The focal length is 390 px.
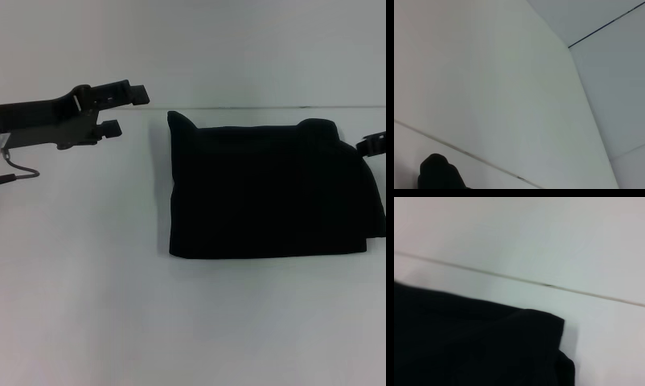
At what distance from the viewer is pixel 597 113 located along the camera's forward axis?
3.480 feet

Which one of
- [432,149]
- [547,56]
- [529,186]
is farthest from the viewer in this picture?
[547,56]

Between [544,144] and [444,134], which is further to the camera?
[544,144]

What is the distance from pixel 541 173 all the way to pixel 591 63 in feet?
1.97

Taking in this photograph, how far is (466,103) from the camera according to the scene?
0.51 meters

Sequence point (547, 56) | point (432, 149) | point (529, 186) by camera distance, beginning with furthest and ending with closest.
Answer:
point (547, 56) > point (529, 186) > point (432, 149)

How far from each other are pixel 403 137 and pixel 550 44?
0.70 m

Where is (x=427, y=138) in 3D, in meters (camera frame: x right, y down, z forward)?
(-0.094, 0.045, 0.411)

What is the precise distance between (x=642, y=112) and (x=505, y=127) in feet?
1.72

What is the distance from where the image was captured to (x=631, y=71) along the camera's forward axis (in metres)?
1.04

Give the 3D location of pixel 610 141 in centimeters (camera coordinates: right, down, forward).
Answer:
(23.6, 12.2, 100.4)

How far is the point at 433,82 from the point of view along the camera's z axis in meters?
0.47

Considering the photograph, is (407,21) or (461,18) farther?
(461,18)

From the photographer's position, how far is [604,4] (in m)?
1.09

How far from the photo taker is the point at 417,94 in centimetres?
43.3

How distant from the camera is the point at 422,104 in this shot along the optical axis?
431 mm

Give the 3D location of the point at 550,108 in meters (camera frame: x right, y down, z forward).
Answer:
(0.063, 0.027, 0.791)

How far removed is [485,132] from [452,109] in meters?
0.06

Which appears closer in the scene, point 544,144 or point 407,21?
point 407,21

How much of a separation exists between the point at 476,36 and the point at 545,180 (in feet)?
0.84

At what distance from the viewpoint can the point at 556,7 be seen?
1073mm

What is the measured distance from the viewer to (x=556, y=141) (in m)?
0.73

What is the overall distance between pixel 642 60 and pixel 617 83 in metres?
0.09
